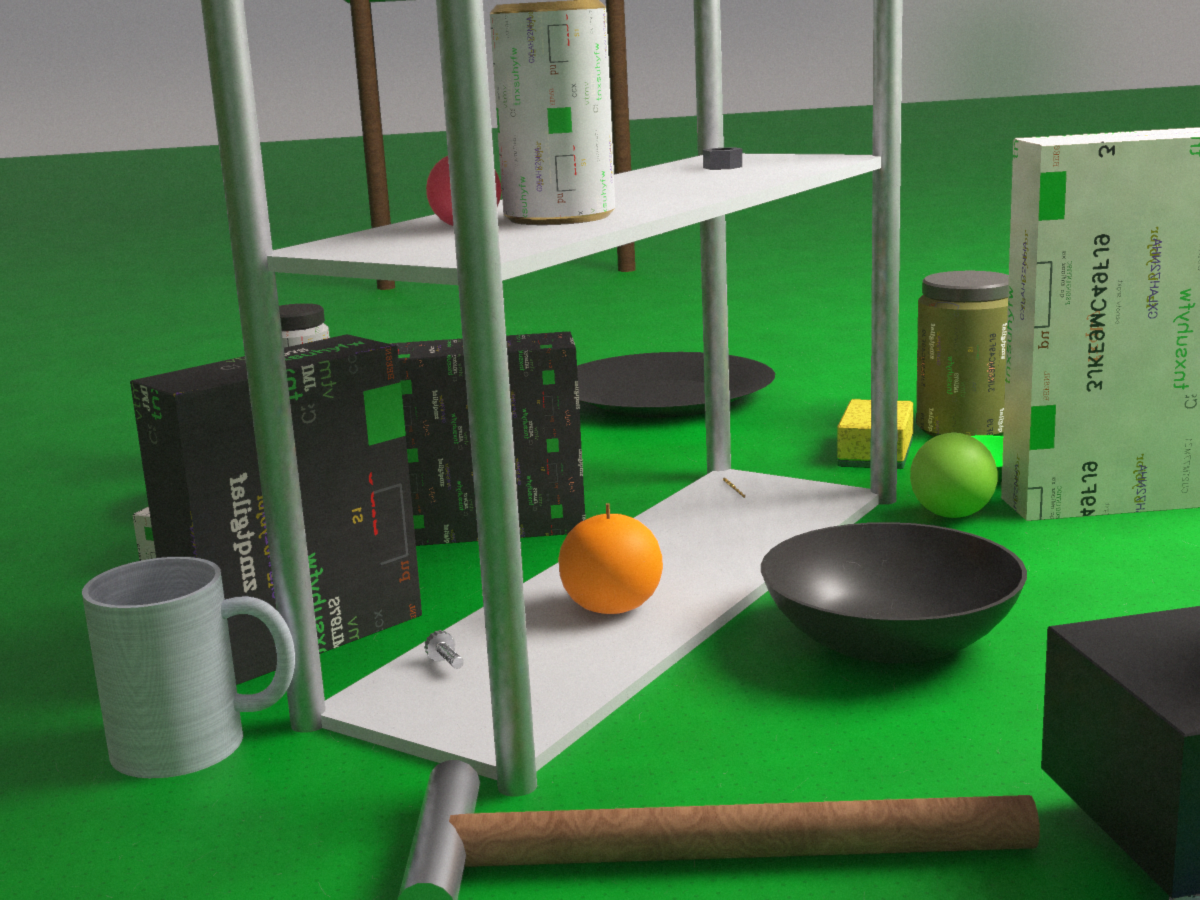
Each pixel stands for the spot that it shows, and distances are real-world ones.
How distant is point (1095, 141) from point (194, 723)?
28.84 inches

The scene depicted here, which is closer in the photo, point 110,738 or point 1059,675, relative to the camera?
point 1059,675

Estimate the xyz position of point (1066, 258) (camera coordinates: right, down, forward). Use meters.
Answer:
(0.344, -0.141, 1.057)

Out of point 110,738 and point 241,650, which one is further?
point 241,650

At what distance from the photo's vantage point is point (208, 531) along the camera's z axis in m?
0.87

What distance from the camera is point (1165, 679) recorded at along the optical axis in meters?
0.64

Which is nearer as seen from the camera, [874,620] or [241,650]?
[874,620]

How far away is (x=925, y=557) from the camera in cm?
97.4

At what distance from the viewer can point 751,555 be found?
3.453ft

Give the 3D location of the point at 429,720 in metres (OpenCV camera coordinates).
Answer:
(-0.098, 0.156, 0.829)

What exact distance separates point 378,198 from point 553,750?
1523 mm

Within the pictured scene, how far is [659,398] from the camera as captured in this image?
59.31 inches

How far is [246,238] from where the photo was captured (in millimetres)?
756

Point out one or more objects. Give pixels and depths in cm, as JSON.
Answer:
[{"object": "can", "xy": [553, 111], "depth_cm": 79.9}, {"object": "ball", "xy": [953, 475], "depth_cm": 109.4}]

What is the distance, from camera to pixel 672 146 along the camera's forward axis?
4295mm

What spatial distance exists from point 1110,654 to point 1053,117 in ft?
14.06

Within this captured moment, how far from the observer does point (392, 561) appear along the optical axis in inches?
38.19

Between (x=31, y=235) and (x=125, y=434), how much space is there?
1776 mm
